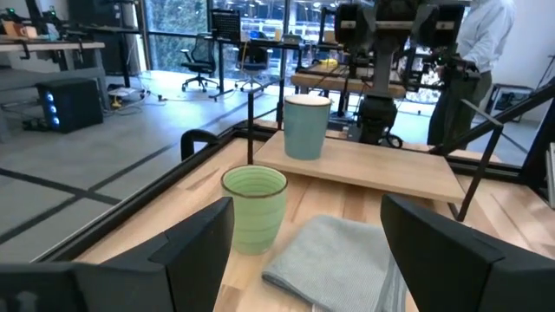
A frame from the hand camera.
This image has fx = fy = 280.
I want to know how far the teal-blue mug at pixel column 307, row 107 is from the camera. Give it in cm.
51.9 cm
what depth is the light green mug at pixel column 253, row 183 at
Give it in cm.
40.8 cm
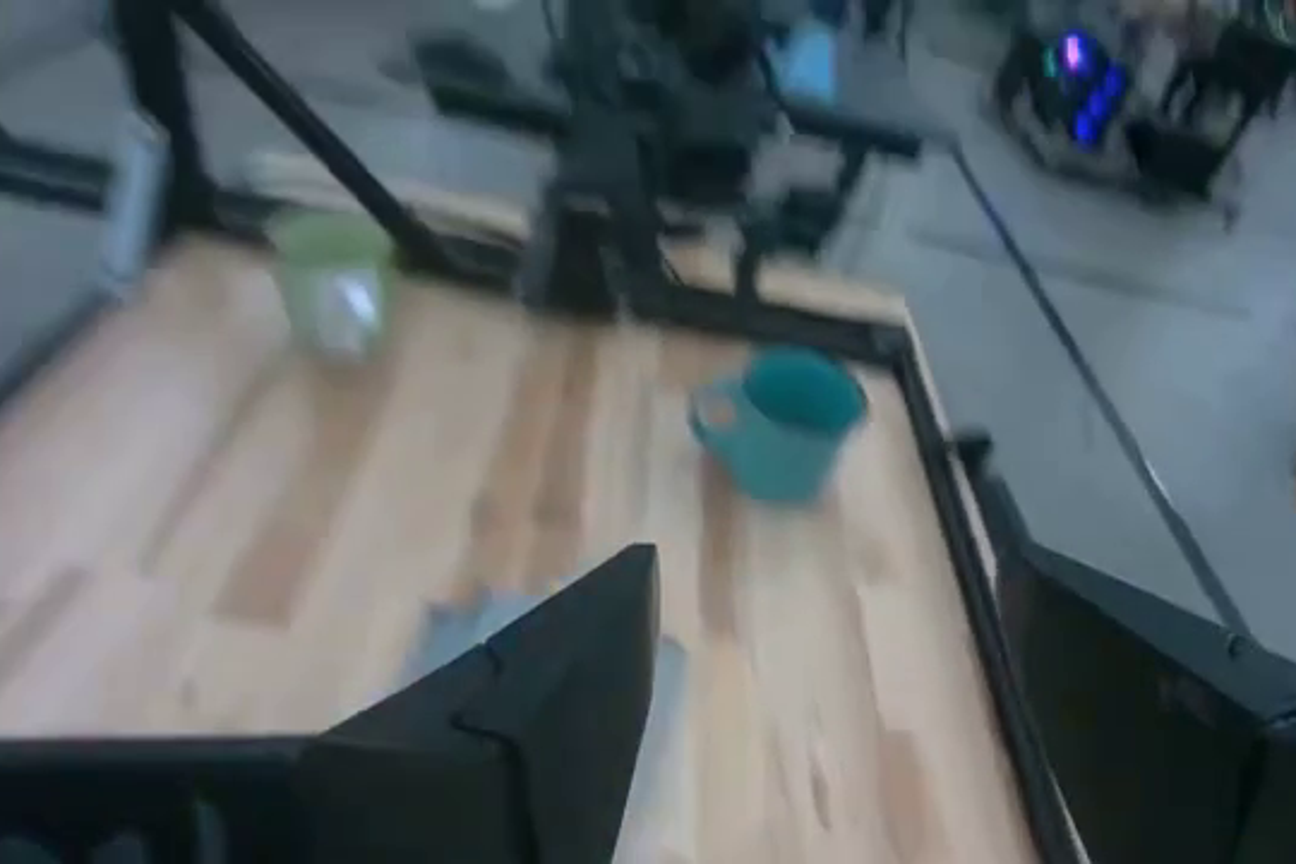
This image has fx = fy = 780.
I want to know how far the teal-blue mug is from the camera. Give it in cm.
62.7 cm
